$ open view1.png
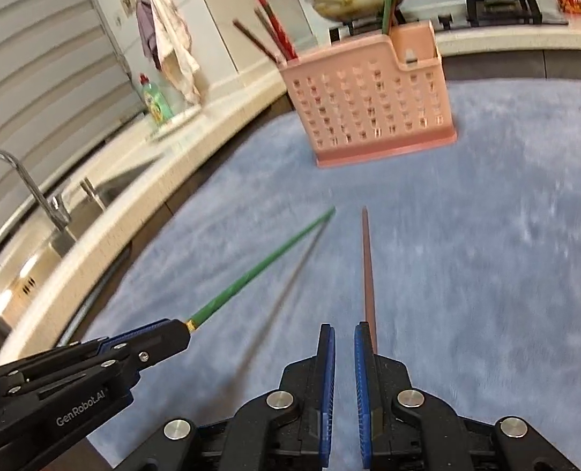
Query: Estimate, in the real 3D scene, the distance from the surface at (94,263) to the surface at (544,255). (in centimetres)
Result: 55.5 centimeters
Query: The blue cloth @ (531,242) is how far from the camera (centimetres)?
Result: 20.7 centimeters
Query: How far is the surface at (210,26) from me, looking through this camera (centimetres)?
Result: 83.2 centimeters
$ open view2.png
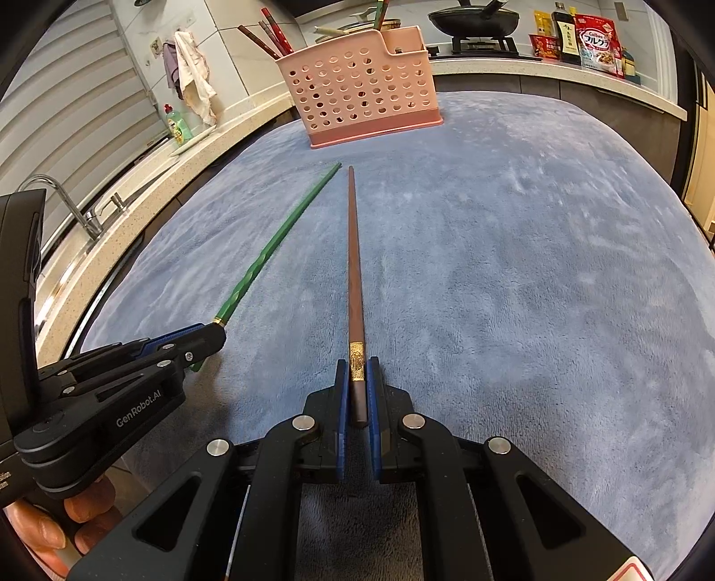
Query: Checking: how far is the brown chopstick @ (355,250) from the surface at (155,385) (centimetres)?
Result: 13.8 centimeters
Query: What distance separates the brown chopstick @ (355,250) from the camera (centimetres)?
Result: 17.7 centimeters
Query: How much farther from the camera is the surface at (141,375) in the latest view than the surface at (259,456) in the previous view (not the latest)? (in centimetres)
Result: 2.6 centimeters
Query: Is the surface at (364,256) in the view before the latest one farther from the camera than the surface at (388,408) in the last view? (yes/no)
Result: yes
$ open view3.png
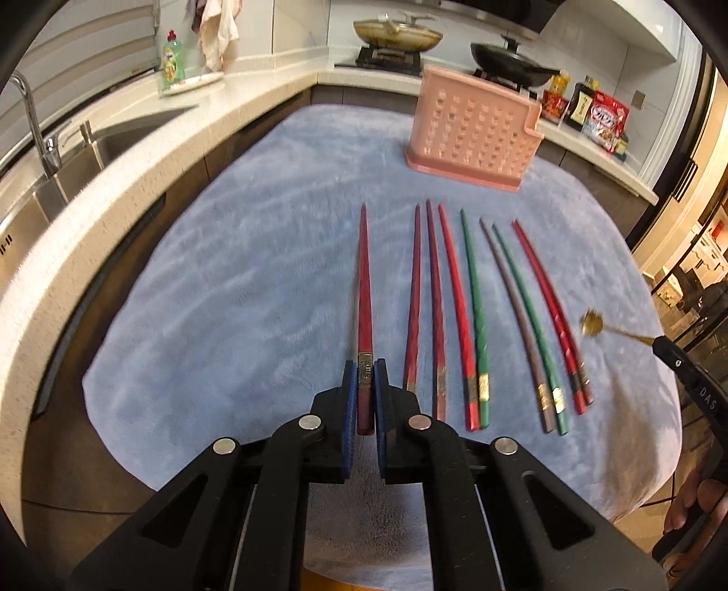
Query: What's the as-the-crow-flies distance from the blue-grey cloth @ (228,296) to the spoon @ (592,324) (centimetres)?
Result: 36.4 centimeters
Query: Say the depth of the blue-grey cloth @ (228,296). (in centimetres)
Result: 20.3 centimeters
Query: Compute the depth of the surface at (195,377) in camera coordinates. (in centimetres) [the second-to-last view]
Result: 15.1 centimeters
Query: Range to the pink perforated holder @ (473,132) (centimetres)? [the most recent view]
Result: 30.4 centimeters
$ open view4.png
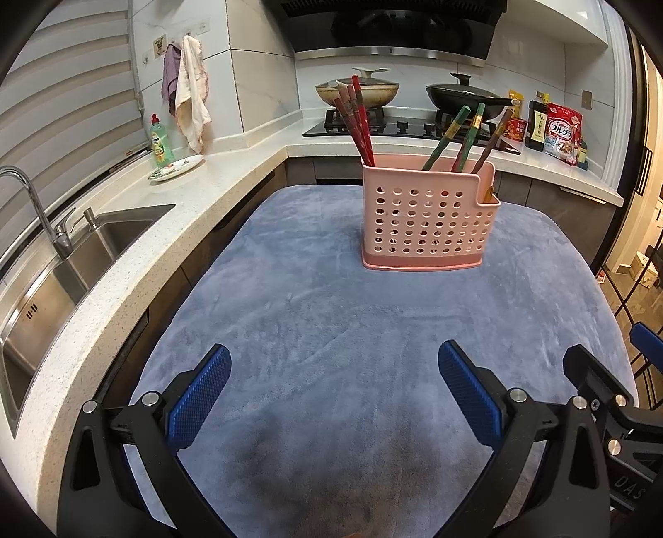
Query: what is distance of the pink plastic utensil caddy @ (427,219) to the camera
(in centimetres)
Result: 29.3 centimeters
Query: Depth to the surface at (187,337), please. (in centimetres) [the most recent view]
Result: 27.7 centimeters
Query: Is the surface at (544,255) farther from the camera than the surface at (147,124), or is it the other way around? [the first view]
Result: the surface at (147,124)
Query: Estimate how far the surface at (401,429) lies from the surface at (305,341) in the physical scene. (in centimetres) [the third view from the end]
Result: 8.2 centimeters
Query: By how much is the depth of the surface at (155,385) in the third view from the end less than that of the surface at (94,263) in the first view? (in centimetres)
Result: 36.6 centimeters
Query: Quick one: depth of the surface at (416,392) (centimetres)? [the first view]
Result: 7.4 centimeters
